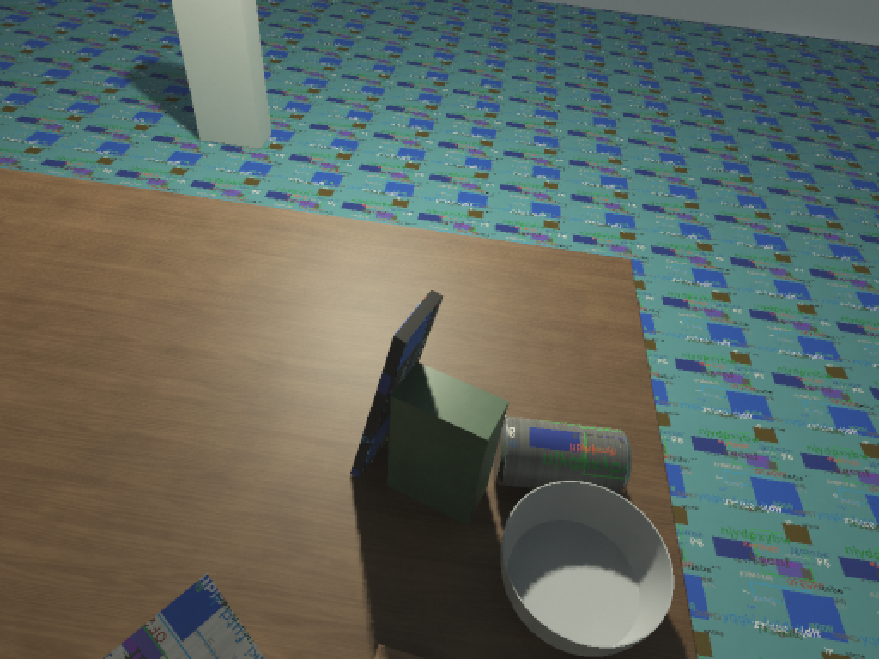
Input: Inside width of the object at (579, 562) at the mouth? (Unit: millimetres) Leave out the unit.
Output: 140
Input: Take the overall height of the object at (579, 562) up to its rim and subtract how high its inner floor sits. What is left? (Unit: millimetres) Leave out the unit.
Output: 50
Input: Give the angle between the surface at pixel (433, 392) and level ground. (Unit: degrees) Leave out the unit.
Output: 0
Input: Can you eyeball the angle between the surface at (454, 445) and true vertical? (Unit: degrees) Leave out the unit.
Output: 0
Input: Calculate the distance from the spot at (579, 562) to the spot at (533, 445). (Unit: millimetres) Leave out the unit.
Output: 112
